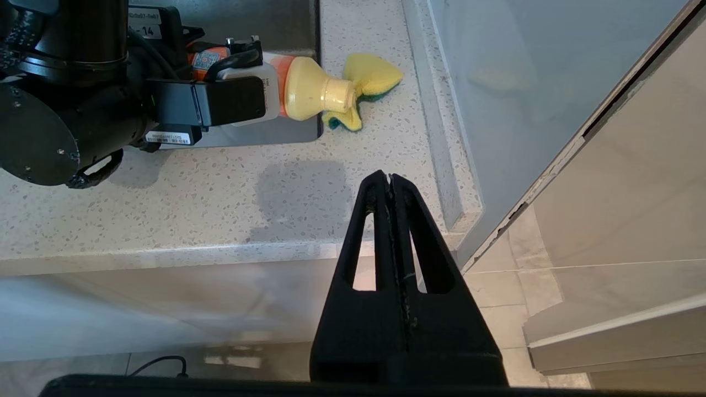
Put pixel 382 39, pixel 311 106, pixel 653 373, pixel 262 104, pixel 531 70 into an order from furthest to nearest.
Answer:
pixel 653 373, pixel 382 39, pixel 311 106, pixel 262 104, pixel 531 70

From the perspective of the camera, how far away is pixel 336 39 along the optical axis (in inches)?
16.45

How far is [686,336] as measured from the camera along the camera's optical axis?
1.737 ft

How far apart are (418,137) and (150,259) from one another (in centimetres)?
26.6

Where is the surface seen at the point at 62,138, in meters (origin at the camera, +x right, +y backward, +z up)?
(-0.150, -0.181, 0.032)

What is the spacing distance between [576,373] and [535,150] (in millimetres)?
874

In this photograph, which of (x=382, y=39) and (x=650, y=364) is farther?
(x=650, y=364)

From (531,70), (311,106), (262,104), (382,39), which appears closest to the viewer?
(531,70)

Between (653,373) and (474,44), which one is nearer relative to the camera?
(474,44)

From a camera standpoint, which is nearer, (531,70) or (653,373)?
(531,70)

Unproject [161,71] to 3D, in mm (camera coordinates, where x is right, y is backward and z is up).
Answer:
(-126, -231, 85)

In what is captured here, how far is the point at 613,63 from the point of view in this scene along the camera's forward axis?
0.137 metres

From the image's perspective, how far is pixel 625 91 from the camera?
13.6cm

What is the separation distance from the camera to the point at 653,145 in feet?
0.561

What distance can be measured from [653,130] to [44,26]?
0.939ft

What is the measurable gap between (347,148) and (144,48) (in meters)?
0.177

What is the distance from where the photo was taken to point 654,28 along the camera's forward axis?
0.389 feet

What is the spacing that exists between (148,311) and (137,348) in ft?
1.700

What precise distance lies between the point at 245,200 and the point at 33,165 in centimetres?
14.6

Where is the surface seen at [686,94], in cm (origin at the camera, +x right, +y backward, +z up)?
(13.2, -14.0, 4.2)

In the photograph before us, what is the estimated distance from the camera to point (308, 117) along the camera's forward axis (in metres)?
0.314

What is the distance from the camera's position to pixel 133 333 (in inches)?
27.59

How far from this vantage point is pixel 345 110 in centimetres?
31.0
